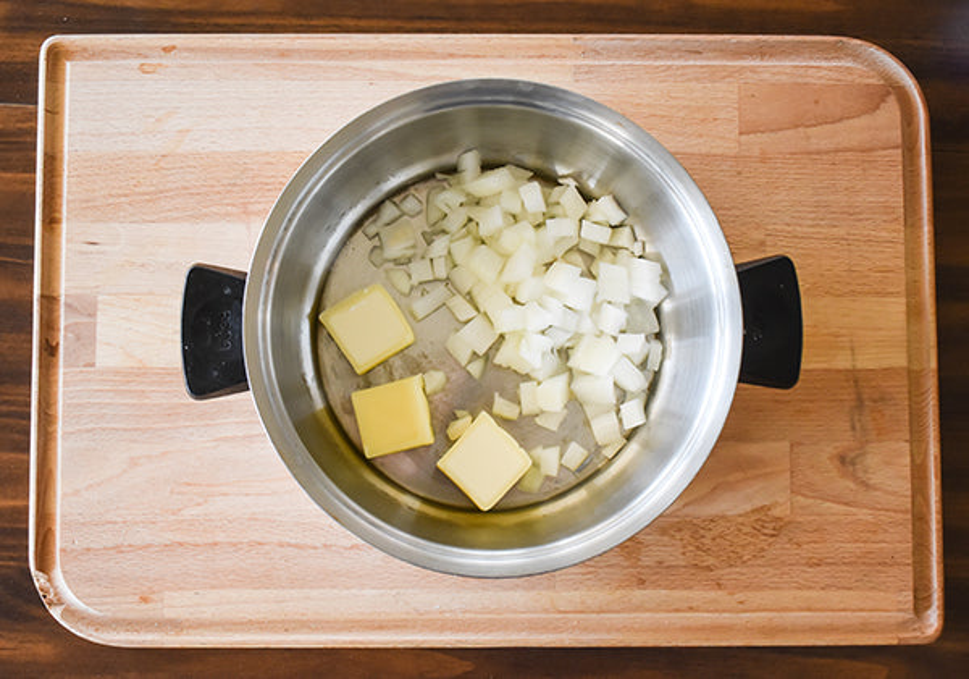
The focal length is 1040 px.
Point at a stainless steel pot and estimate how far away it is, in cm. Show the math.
Position in the image: (546, 152)
Endpoints: (183, 317), (798, 332)
Size in the image = sqrt((798 - 183)^2 + (332 - 317)^2) = 615 px
True size: about 27.5 cm
Distance from the camera = focal length * true size / size in the image = 1040 * 27.5 / 615 = 46.5 cm
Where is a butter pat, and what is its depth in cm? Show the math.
Position in the image: (485, 461)
Endpoints: (480, 508), (490, 416)
Size in the image = sqrt((490 - 480)^2 + (508 - 416)^2) = 93 px
True size: about 4.3 cm
Distance from the camera = focal length * true size / size in the image = 1040 * 4.3 / 93 = 48.1 cm
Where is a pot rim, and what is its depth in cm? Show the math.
Position in the image: (398, 535)
Endpoints: (436, 84), (538, 569)
Size in the image = sqrt((538 - 436)^2 + (569 - 84)^2) = 496 px
True size: about 21.2 cm
Distance from the camera = focal length * true size / size in the image = 1040 * 21.2 / 496 = 44.5 cm
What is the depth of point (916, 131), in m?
0.50
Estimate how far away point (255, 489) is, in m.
0.49
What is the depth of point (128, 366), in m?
0.49
